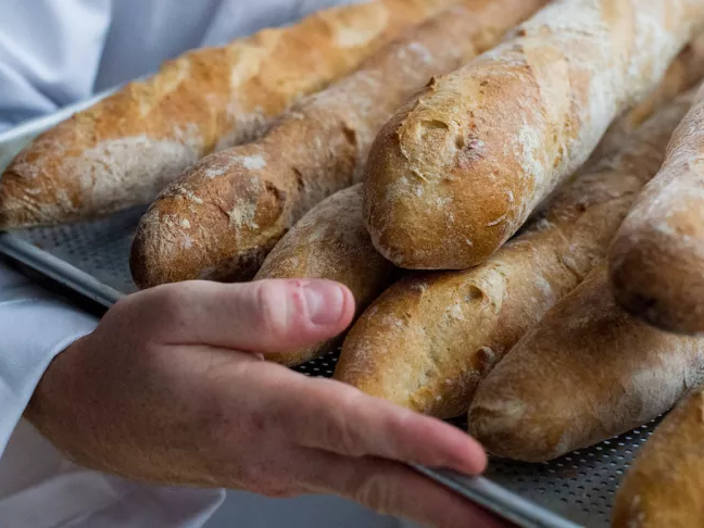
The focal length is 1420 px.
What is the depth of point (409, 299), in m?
0.52
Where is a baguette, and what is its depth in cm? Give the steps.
Location: (498, 290)
Edge pixels: (364, 391), (690, 101)
Apparent size = √((690 − 364)² + (391 − 101)²) = 436 px
Actual size ≈ 16.0 cm
Distance from the camera = focal length × actual size ÷ apparent size = 1420 × 16.0 ÷ 436 = 52.1 cm
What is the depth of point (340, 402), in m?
0.45
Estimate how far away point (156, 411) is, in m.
0.49
